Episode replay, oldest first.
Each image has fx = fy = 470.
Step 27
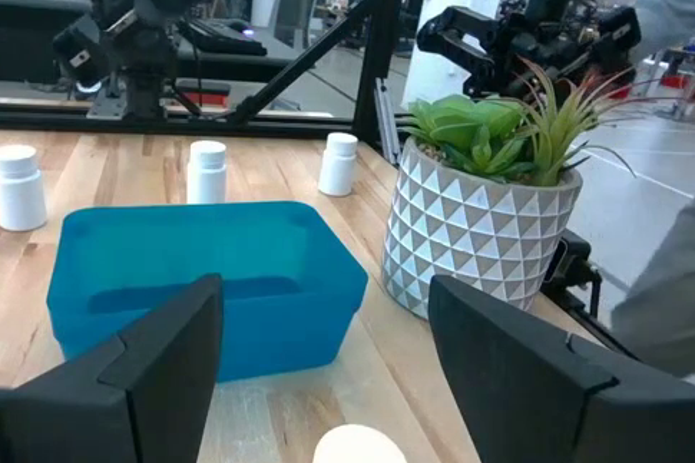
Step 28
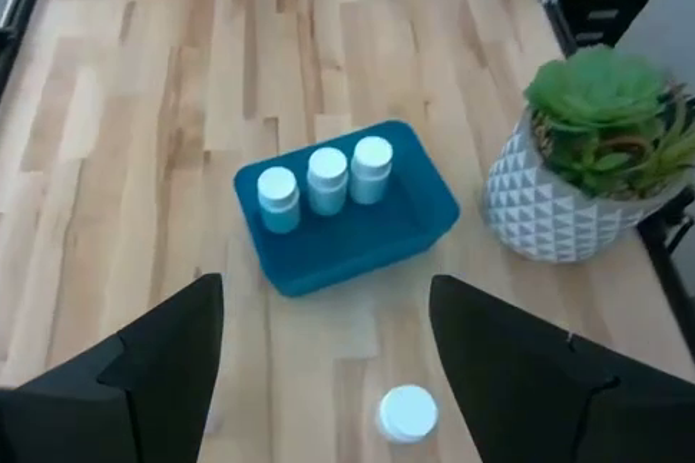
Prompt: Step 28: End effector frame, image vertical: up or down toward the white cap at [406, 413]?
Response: down

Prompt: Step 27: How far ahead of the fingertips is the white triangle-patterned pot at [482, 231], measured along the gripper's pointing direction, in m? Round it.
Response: 0.25

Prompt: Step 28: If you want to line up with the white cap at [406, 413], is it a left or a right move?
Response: right

